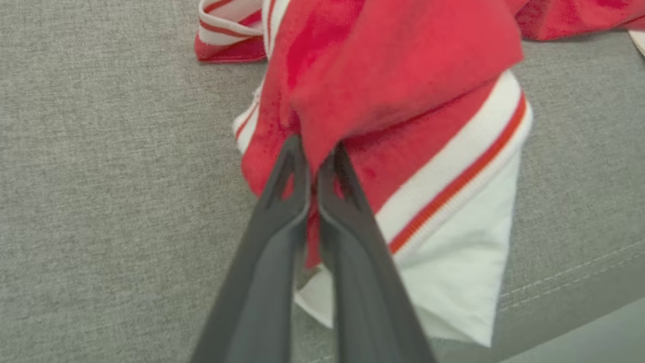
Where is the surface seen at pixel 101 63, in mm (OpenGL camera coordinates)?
(-91, 48, -158)

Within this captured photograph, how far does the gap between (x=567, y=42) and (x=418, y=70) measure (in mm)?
192

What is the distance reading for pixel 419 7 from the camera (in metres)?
0.095

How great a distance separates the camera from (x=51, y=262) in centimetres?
13.7

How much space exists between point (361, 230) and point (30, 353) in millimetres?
123

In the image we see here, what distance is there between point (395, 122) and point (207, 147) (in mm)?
88

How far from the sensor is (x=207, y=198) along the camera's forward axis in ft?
0.512

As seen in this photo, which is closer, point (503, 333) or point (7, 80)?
point (7, 80)

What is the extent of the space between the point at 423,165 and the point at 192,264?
3.61 inches

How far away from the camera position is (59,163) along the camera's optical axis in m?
0.144

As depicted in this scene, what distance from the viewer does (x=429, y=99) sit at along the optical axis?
0.097 metres

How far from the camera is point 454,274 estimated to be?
0.119 meters

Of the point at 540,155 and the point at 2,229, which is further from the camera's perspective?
the point at 540,155

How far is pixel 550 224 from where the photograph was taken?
19.9 cm

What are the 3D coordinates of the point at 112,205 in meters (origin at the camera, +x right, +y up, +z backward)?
(-0.076, -0.009, -0.146)

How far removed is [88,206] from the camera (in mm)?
144

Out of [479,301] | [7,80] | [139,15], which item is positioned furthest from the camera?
[139,15]

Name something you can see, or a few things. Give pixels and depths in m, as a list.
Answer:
- red cloth [403,6]: 0.092 m
